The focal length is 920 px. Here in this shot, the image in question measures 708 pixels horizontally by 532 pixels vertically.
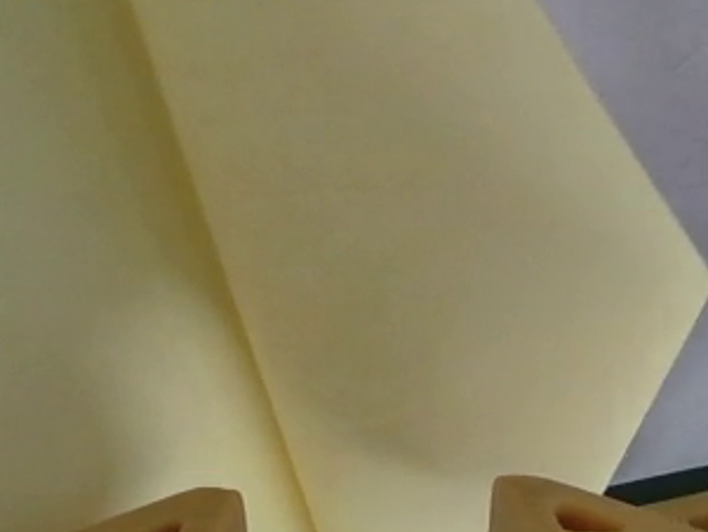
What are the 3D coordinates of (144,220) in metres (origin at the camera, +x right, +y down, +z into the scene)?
(-0.024, -0.005, 0.103)

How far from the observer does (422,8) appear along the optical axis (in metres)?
0.10

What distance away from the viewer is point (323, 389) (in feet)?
0.38

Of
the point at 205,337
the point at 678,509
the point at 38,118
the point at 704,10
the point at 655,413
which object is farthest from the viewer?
the point at 655,413

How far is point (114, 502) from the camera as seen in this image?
109 mm

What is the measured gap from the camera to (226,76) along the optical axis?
99 millimetres

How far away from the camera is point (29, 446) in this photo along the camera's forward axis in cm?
9.9

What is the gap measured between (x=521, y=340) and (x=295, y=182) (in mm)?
38

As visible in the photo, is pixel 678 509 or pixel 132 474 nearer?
pixel 132 474

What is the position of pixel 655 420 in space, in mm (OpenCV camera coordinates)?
(77, 39, 238)

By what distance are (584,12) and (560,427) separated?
82 mm

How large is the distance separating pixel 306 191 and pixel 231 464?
0.131ft

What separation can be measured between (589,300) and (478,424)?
0.02 meters

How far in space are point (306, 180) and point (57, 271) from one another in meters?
0.03

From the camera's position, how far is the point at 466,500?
0.13m

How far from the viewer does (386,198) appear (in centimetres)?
10.8

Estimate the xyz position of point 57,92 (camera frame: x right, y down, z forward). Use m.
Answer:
(-0.030, -0.018, 0.092)

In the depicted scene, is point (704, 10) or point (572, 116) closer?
point (572, 116)

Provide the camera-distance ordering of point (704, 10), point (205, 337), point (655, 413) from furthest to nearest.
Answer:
1. point (655, 413)
2. point (704, 10)
3. point (205, 337)

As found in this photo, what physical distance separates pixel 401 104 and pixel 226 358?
0.04m

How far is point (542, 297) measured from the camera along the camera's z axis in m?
0.12

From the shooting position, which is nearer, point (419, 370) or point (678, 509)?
point (419, 370)

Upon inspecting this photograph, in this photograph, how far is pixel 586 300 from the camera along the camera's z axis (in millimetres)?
122
